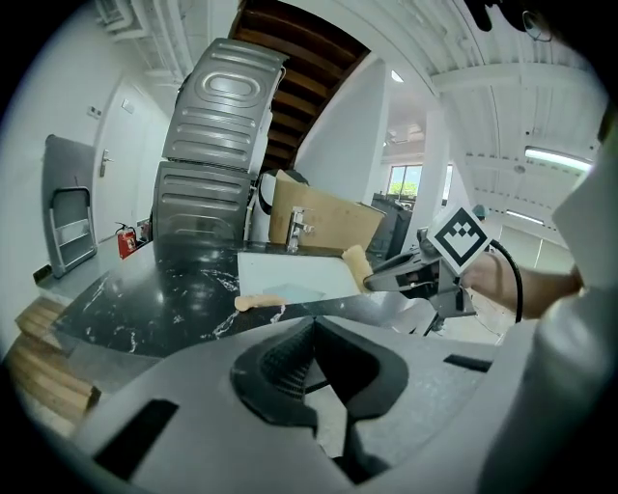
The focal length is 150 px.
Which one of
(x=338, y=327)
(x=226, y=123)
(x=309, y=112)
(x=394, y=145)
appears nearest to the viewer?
(x=338, y=327)

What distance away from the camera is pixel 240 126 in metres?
0.59

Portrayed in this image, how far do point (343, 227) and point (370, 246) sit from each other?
743mm

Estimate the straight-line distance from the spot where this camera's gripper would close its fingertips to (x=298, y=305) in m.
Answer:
0.15

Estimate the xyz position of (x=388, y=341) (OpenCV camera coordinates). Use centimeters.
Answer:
(4.2, 5.1, 6.5)

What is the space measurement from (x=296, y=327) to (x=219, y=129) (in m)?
0.91

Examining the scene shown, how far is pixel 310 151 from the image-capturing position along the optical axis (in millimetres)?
1869

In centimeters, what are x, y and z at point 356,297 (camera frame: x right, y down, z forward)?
(10.8, 11.9, 31.8)

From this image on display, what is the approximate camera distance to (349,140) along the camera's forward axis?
1202 mm

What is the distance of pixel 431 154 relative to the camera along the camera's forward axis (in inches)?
47.49

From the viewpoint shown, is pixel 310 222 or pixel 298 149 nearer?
pixel 310 222

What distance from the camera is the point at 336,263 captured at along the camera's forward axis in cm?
61.8

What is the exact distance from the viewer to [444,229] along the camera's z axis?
0.14 m

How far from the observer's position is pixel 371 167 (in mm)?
995

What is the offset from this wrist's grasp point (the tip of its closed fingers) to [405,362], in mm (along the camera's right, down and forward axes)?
(33, -3, -63)

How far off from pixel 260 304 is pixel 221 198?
0.69 meters

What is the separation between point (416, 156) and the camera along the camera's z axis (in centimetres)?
287.7

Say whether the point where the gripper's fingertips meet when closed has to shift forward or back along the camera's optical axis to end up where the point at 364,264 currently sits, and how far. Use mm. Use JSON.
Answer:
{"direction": "forward", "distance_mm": 138}

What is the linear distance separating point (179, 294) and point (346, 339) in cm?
25.8

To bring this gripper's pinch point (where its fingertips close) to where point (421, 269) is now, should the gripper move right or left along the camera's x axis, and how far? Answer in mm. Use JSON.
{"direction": "right", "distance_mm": 146}

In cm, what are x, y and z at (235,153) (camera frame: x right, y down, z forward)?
(-38.7, -48.1, 63.4)

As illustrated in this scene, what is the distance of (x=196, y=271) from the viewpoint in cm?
26.1

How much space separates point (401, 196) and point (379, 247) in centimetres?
324.9

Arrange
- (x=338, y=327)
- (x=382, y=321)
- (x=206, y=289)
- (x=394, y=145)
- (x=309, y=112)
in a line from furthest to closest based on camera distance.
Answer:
(x=394, y=145), (x=309, y=112), (x=382, y=321), (x=206, y=289), (x=338, y=327)

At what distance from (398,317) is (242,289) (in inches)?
12.61

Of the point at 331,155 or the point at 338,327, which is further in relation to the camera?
the point at 331,155

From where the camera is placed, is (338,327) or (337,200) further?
(337,200)
